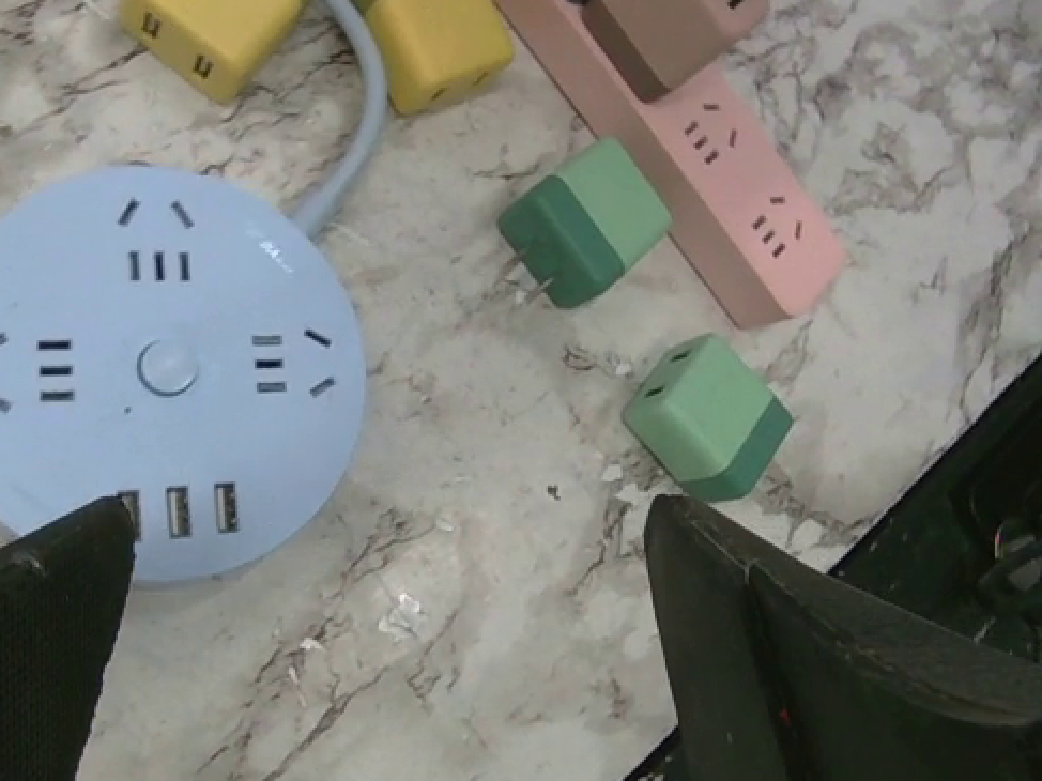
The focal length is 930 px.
If the camera image were flipped horizontally, on which side of the green cube @ 709,416 would the blue hub @ 146,375 appear, left or right? right
A tight bounding box around the green cube @ 709,416 must grow to also include the blue hub @ 146,375. Which side edge has to be pushed outward, the left or right one? left
